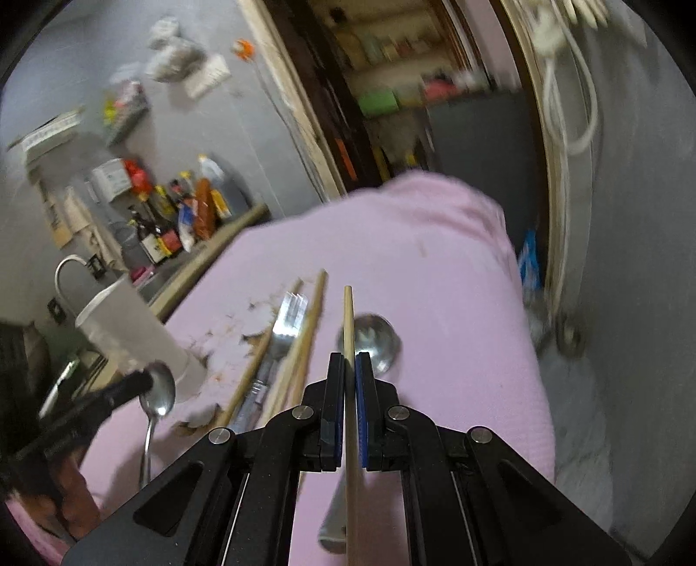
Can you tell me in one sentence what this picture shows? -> A gripper holds a thin wooden stick over a cloth-covered surface with utensils on it, in a room with grey walls and bottles in the background.
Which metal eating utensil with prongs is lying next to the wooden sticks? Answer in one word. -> Fork
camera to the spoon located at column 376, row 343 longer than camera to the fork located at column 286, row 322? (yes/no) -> no
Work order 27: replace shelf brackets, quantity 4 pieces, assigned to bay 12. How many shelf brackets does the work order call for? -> 4 pieces
